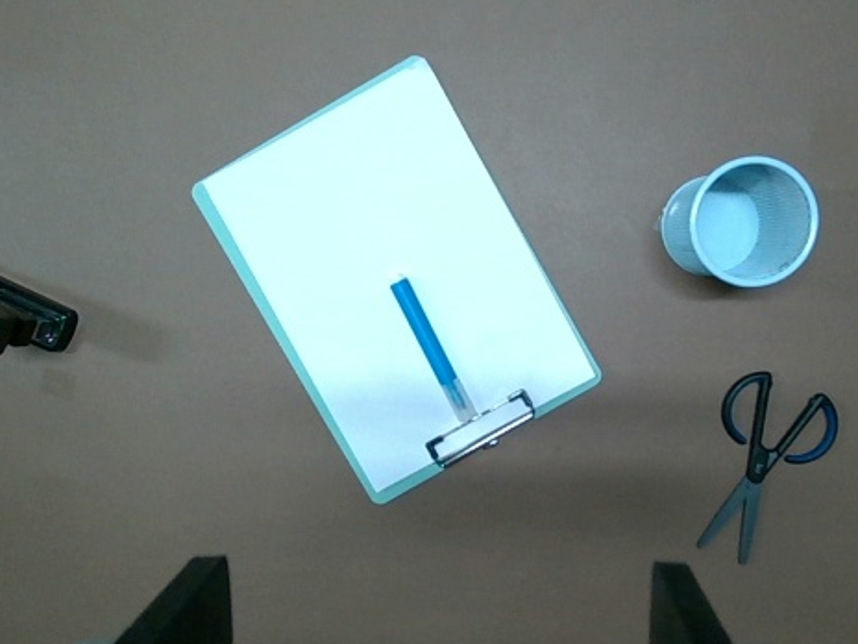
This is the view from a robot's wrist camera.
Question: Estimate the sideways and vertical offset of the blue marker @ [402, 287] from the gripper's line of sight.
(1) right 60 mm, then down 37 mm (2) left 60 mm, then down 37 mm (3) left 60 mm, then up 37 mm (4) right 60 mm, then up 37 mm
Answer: (3) left 60 mm, then up 37 mm

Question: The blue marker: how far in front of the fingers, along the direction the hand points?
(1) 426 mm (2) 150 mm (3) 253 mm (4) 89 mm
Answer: (1) 426 mm

